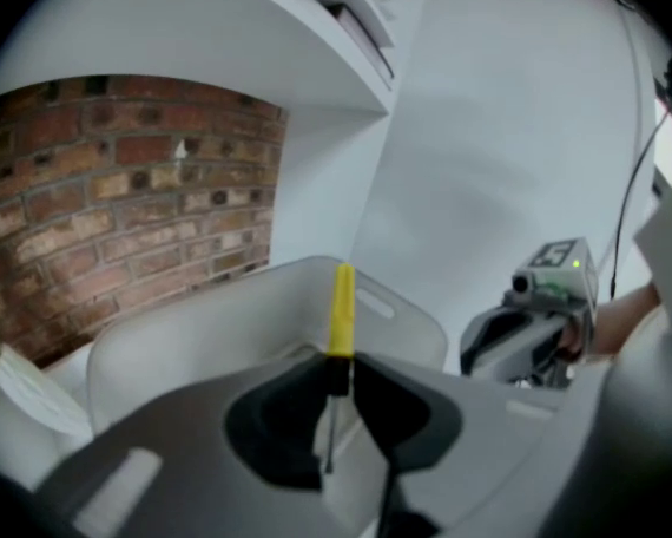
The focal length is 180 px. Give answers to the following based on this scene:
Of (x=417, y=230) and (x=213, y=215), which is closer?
(x=417, y=230)

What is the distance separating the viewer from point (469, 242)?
0.289 metres

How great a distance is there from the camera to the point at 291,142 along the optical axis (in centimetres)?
34.8

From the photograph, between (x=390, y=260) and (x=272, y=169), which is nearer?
(x=390, y=260)

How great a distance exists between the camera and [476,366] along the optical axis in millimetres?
95

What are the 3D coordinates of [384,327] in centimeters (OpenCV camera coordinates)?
(8.5, 10.2, 29.5)

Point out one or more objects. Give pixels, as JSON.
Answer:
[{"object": "brick wall", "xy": [113, 190]}]

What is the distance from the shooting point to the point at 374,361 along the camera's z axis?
8.6cm

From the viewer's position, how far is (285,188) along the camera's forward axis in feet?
1.305

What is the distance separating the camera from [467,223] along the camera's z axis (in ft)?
0.916

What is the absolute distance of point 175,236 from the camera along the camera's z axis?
1.010ft

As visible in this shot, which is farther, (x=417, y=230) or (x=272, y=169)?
(x=272, y=169)

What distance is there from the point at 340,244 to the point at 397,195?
153 millimetres

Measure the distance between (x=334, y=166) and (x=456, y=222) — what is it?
0.257 metres

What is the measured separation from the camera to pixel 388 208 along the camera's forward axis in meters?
0.336

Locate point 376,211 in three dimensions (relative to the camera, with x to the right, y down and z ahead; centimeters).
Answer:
(8.4, -11.8, 35.0)

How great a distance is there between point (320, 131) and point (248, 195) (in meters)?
0.244

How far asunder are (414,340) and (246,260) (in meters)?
0.501
